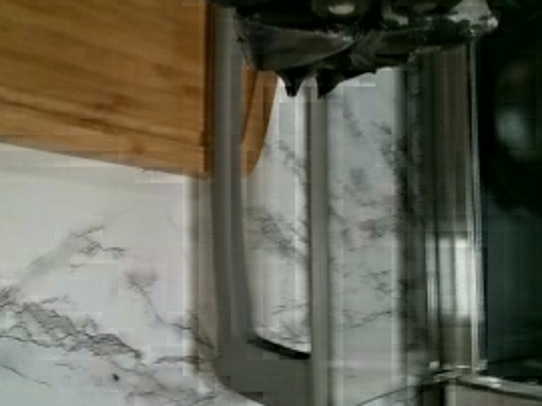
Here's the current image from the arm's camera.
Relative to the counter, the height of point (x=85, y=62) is 19 millimeters.
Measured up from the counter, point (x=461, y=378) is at 45 millimeters.
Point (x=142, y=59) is 20 millimeters above the counter.
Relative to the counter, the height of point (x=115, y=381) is 0 millimeters.
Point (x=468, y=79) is 49 millimeters above the counter.
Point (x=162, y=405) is 0 millimeters above the counter.
